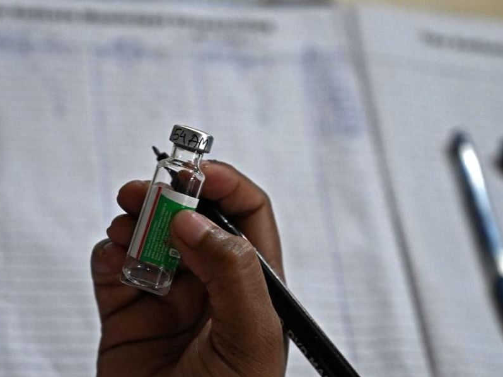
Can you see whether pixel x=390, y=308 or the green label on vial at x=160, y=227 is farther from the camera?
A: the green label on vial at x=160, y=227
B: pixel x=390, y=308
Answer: B
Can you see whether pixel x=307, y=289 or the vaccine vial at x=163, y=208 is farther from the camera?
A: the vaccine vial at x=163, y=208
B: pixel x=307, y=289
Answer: B
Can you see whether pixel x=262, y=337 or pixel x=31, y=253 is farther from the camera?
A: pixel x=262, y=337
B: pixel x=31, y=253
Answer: B
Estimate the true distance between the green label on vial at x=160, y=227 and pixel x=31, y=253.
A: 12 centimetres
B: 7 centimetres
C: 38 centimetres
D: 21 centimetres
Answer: A
